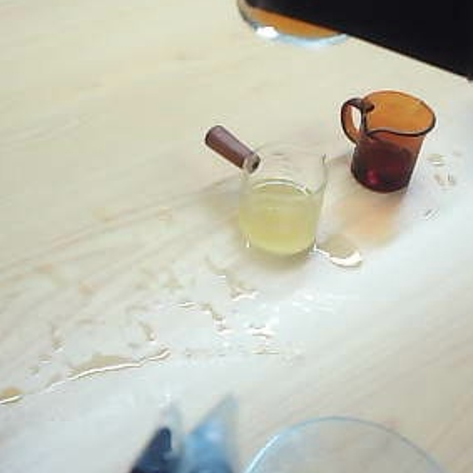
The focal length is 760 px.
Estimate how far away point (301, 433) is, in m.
0.436
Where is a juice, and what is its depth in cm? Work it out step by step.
Position in the image: (278, 211)
Edge pixels: (239, 209), (317, 223)
Size in the image = √((317 − 239)² + (223 − 209)²) = 79 px
True size ≈ 5.7 cm
Distance from the camera = focal length × true size / size in the image = 760 × 5.7 / 79 = 54.8 cm
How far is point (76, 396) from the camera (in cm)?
43.9
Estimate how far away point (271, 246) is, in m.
0.538
